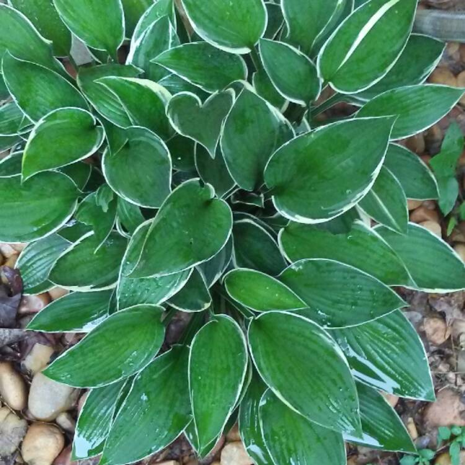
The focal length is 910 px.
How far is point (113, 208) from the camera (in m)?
0.81
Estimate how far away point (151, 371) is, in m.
0.81
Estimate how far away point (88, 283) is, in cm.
81.0
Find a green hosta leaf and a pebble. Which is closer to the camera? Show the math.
Green hosta leaf: at (215, 376), depth ≈ 77.0 cm
Pebble: at (49, 397), depth ≈ 88.6 cm
Compare the depths: 77.0 < 88.6
Answer: green hosta leaf
